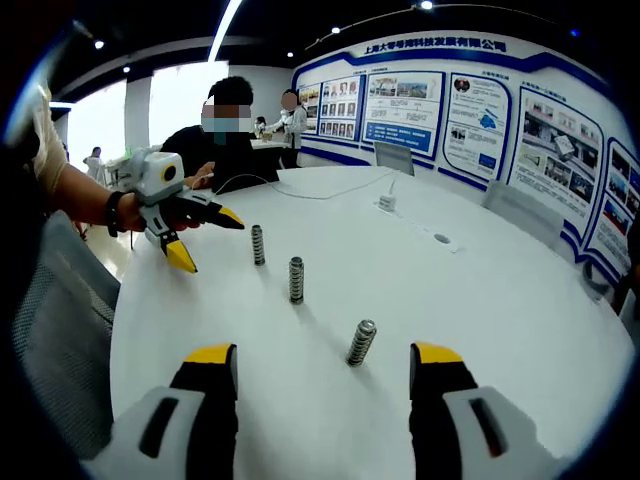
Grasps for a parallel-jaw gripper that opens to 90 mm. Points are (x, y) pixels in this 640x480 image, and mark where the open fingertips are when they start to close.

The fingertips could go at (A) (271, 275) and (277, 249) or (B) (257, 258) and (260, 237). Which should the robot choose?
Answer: B

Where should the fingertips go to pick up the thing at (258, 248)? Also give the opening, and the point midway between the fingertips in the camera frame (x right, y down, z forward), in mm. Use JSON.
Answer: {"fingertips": [[245, 248], [271, 245]], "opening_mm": 36, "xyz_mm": [-90, 1, 281]}

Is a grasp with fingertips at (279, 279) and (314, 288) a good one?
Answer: Yes

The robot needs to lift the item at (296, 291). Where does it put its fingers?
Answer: [[287, 294], [306, 274]]

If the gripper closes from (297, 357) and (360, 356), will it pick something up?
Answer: No

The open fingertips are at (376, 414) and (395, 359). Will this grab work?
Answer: No

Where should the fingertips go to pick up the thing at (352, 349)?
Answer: [[340, 339], [379, 353]]

